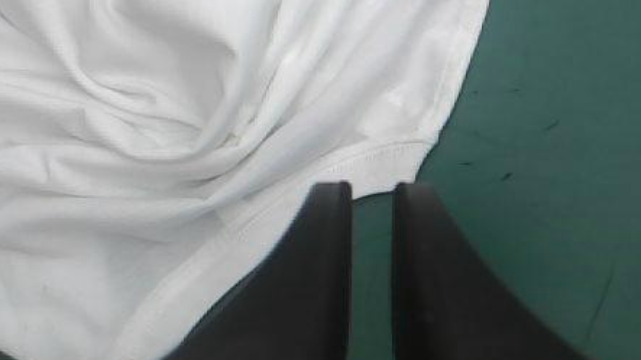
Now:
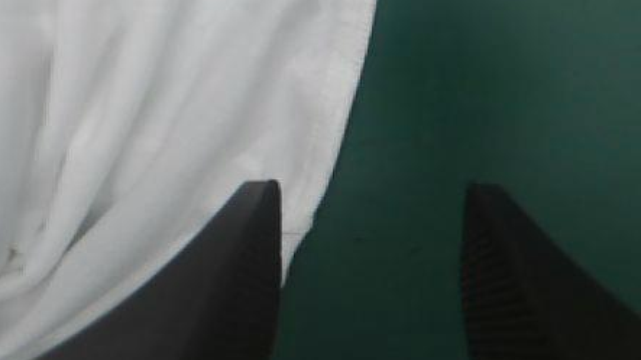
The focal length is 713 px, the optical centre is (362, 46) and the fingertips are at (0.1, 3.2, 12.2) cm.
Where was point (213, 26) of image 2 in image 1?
[378, 5]
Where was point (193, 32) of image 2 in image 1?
[364, 8]
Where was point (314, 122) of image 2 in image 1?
[443, 69]
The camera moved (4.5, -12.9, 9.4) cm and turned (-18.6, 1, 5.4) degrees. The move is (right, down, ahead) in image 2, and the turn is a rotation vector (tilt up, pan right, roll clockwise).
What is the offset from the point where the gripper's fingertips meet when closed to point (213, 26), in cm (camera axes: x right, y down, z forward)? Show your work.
Match in image 1: (378, 5)
Lens distortion: small
Corrected for the turn = (378, 5) rotated by (18.6, -1, -5.4) degrees = (350, -241)
Shift in y = -241 - 26 = -267 px
Pixels from centre = -241 - 46 = -287 px
Depth = (focal length · move down - pixels from centre · move ahead) / shift = (713 · (-12.9) - (-287) · 9.4) / (-267) = (-9197.7 - (-2697.8)) / (-267) = -6499.9 / (-267) = 24.3 cm
Right of the camera = (x - centre x) · depth / focal length = (213 - 362) · 24.3 / 713 = -5.1 cm
Down from the camera = (y - centre y) · depth / focal length = (26 - 46) · 24.3 / 713 = -0.7 cm
From the fingertips = (right, down, depth) - fingertips = (-5.1, -0.7, 24.3) - (0.1, 3.2, 12.2) = (-5.2, -3.9, 12.1) cm
Between the fingers? no
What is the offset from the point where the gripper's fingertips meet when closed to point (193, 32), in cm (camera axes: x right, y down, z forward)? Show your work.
Match in image 1: (364, 8)
Lens distortion: small
Corrected for the turn = (364, 8) rotated by (18.6, -1, -5.4) degrees = (336, -236)
Shift in y = -236 - 32 = -268 px
Pixels from centre = -236 - 46 = -282 px
Depth = (focal length · move down - pixels from centre · move ahead) / shift = (713 · (-12.9) - (-282) · 9.4) / (-268) = (-9197.7 - (-2650.8)) / (-268) = -6546.9 / (-268) = 24.4 cm
Right of the camera = (x - centre x) · depth / focal length = (193 - 362) · 24.4 / 713 = -5.8 cm
Down from the camera = (y - centre y) · depth / focal length = (32 - 46) · 24.4 / 713 = -0.5 cm
From the fingertips = (right, down, depth) - fingertips = (-5.8, -0.5, 24.4) - (0.1, 3.2, 12.2) = (-5.9, -3.7, 12.2) cm
Between the fingers? no
